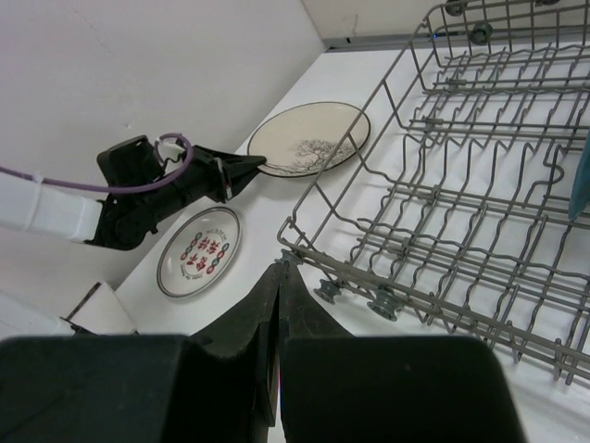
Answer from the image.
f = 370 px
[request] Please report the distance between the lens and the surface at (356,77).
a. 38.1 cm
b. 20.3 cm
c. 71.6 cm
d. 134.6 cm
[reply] c
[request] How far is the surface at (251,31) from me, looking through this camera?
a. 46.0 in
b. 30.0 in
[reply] b
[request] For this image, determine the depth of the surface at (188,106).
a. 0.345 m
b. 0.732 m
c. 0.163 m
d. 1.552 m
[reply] b
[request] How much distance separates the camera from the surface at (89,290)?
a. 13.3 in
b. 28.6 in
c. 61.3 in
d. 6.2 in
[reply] b
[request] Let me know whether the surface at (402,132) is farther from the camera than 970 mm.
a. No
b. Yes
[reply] a
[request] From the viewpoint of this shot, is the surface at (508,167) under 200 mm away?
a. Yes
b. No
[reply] b
